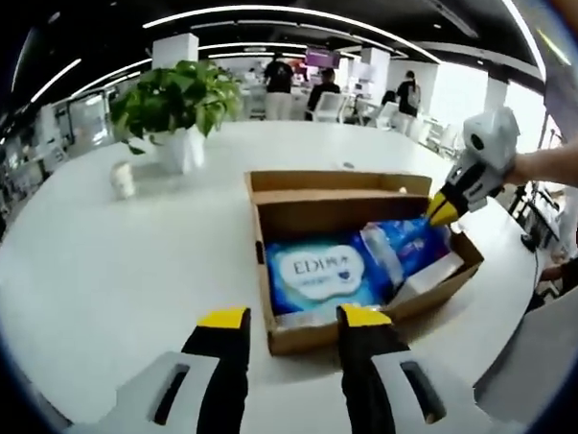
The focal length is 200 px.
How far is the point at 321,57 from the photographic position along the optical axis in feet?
8.514

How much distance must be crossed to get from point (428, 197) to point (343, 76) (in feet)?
17.695

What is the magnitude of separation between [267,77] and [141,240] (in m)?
2.905

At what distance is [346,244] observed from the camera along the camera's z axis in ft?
0.922

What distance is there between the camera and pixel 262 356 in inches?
7.23

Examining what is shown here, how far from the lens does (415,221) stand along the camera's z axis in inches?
9.95

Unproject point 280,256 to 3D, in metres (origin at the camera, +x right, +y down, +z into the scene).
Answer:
(-0.011, 0.051, 0.258)

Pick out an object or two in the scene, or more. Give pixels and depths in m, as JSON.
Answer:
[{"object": "white table", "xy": [126, 267], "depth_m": 0.249}]

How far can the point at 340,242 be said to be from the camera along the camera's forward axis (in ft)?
0.931

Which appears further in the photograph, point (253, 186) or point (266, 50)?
point (266, 50)

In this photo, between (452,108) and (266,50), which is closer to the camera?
(452,108)

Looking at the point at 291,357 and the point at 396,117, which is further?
the point at 396,117

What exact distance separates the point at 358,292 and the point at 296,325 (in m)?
0.089

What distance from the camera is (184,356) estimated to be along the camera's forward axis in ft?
0.192

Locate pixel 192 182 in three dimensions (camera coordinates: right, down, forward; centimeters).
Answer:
(-23.8, -8.4, 45.6)

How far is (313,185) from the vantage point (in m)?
0.405

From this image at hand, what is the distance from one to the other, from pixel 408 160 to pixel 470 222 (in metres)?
0.387

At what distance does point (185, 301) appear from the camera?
22.5 centimetres
